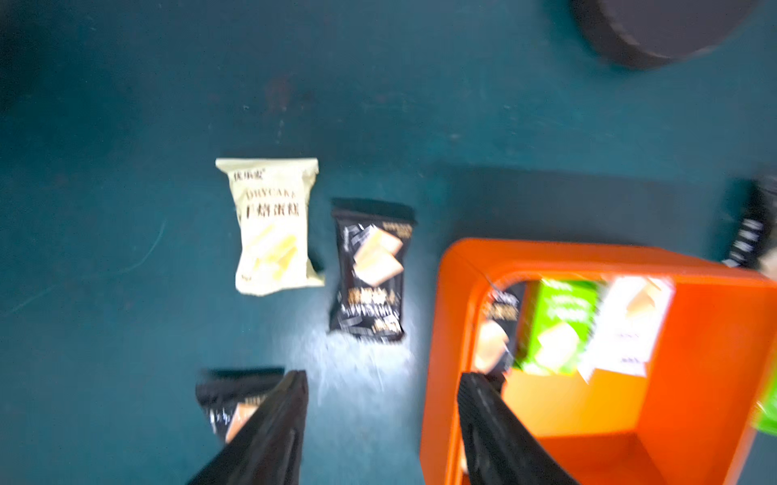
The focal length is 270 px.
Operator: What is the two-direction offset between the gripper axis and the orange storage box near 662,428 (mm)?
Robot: right: 205 millimeters, down: 122 millimeters
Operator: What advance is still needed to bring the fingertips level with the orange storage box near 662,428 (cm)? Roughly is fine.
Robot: 6 centimeters
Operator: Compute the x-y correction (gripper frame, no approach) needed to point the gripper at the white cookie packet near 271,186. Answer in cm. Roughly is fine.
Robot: left: 6 centimeters, up: 4 centimeters
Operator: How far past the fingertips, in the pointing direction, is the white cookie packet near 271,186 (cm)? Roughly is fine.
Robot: 8 centimeters
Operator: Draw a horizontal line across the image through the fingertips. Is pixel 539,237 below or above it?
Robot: above
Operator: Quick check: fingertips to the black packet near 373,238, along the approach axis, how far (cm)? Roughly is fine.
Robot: 8 centimeters
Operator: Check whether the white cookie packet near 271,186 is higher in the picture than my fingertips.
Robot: yes
